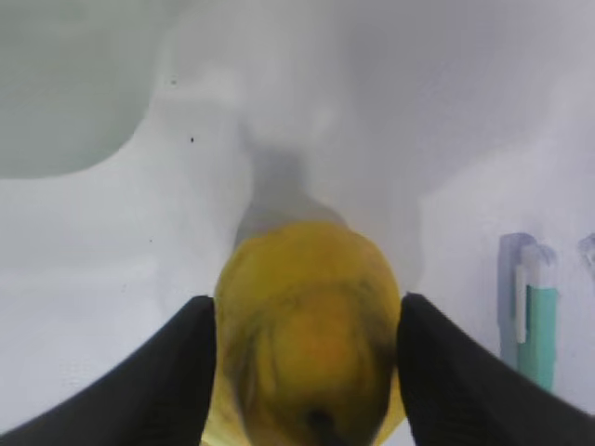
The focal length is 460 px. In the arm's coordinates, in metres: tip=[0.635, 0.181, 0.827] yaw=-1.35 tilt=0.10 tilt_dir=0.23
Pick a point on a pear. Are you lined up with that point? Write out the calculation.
Pear: at (307, 335)
Spot straight below the gripper: (306, 328)
Error right in the picture ≈ 0.000 m
Error up in the picture ≈ 0.008 m
Picture right, in the arm's axes = (cos(yaw), sin(yaw)) = (cos(-1.35), sin(-1.35)) = (0.219, -0.976)
Picture up, in the arm's axes = (-sin(yaw), cos(yaw)) = (0.976, 0.219)
Move = error right × picture right + error up × picture up = 0.000 × (0.219, -0.976) + 0.008 × (0.976, 0.219) = (0.008, 0.002) m
Goal = tip + move = (0.635, 0.181) + (0.008, 0.002) = (0.643, 0.183) m
Length of the move = √(0.008² + 0.002²) = 0.008 m
Lined up (within 0.02 m)? 0.008 < 0.02, so yes
